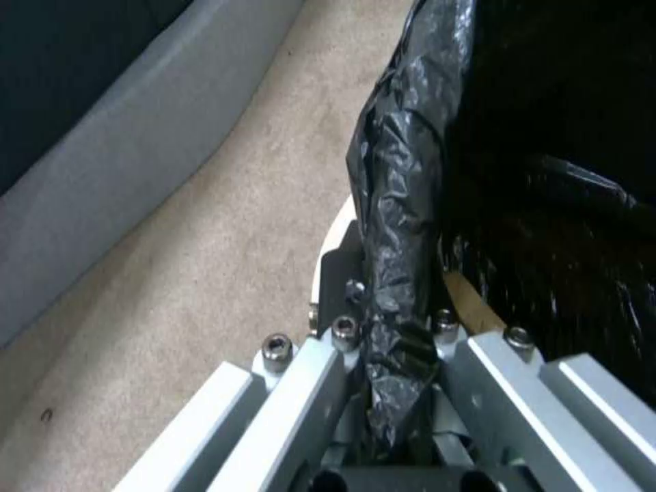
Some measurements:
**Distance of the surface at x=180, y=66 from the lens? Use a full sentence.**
The camera sees the surface at x=180, y=66 at a depth of 52.9 cm.

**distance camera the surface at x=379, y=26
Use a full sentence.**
Seen from the camera, the surface at x=379, y=26 lies at a depth of 75.4 cm.

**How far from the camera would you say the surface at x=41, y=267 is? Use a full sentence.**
In this image, the depth of the surface at x=41, y=267 is roughly 49.9 cm.

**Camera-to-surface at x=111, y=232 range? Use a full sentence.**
The distance between the camera and the surface at x=111, y=232 comes out to 56.3 cm.

